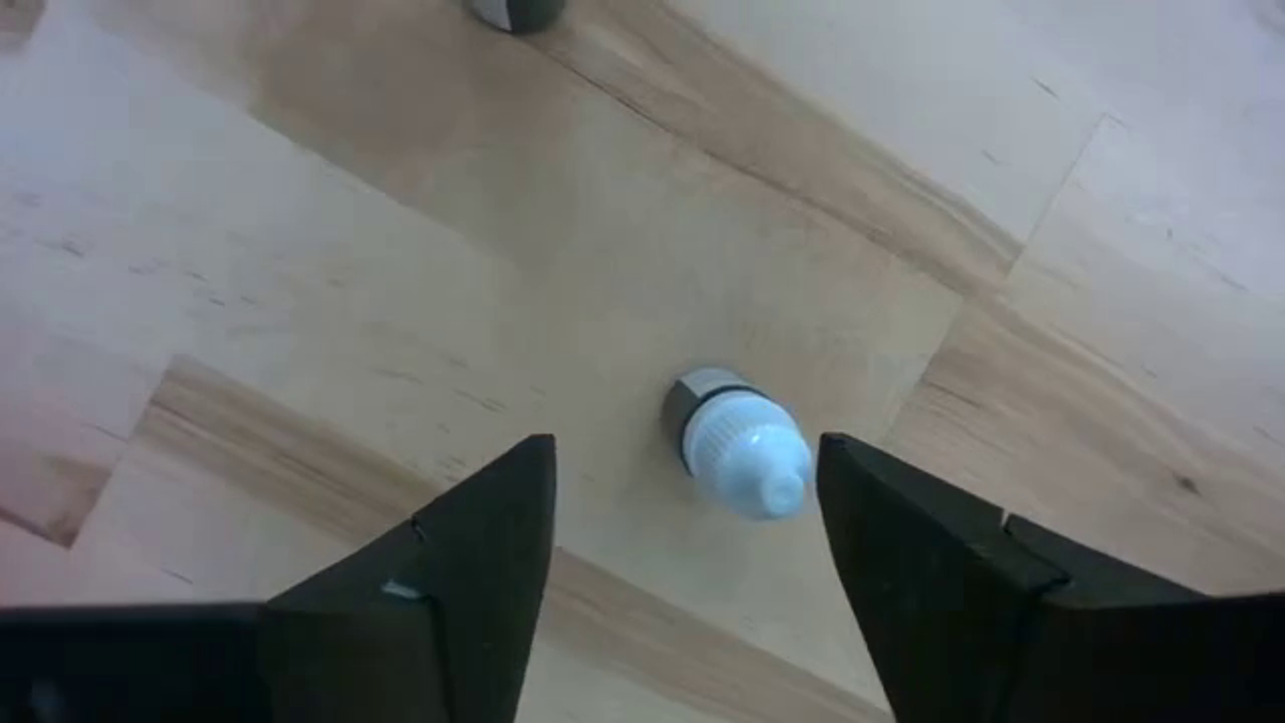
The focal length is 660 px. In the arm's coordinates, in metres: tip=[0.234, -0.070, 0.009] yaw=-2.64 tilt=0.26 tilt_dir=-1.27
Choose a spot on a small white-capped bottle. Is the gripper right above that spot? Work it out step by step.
Small white-capped bottle: at (735, 440)
Where the gripper would land: (704, 474)
Offset right in the image ≈ 0.003 m
Offset up in the image ≈ 0.009 m
Image right, in the arm's axes = (cos(yaw), sin(yaw)) = (cos(-2.64), sin(-2.64)) = (-0.877, -0.481)
Image up, in the arm's axes = (-sin(yaw), cos(yaw)) = (0.481, -0.877)
Move = offset right * image right + offset up * image up = 0.003 * (-0.877, -0.481) + 0.009 * (0.481, -0.877) = (0.002, -0.009) m
Target = tip + move = (0.234, -0.070) + (0.002, -0.009) = (0.236, -0.079) m
Distance to move = sqrt(0.002^2 + (-0.009)^2) = 0.009 m
Lined up (within 0.02 m)? 0.009 < 0.02, so yes
